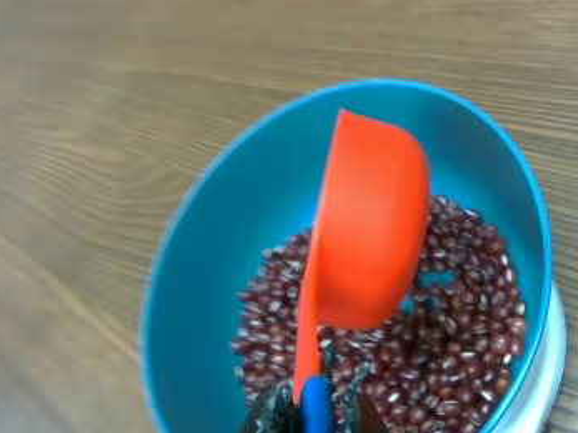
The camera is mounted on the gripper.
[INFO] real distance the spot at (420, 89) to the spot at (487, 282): 0.08 m.
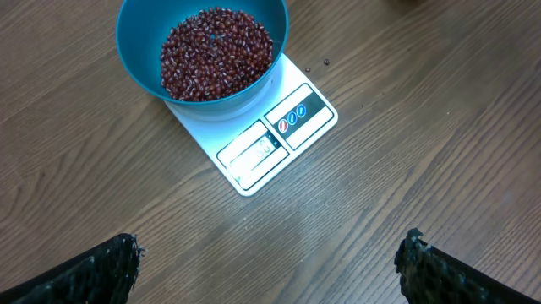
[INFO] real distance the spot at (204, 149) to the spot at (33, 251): 0.24 m.
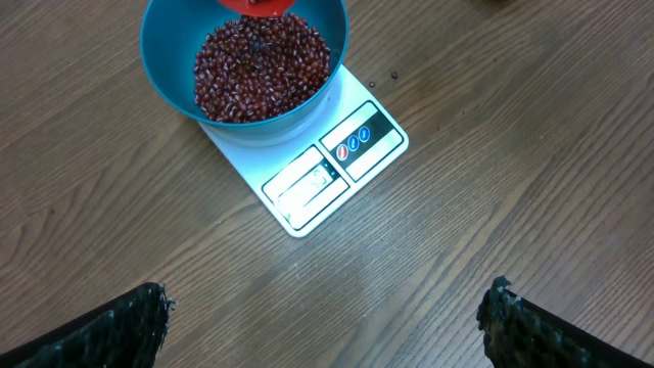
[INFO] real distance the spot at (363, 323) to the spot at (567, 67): 0.36 m.
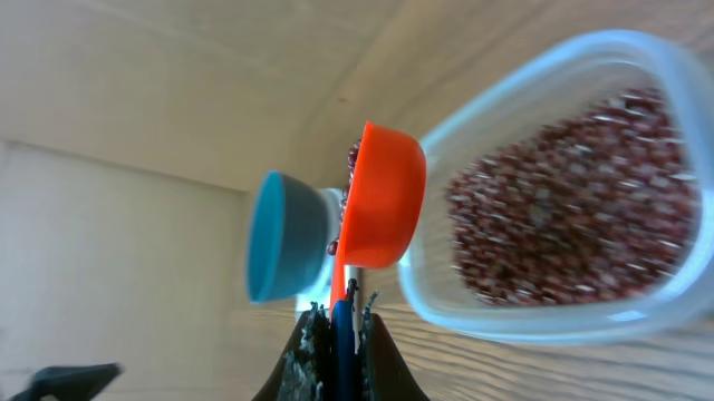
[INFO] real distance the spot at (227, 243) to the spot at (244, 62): 0.77 m.
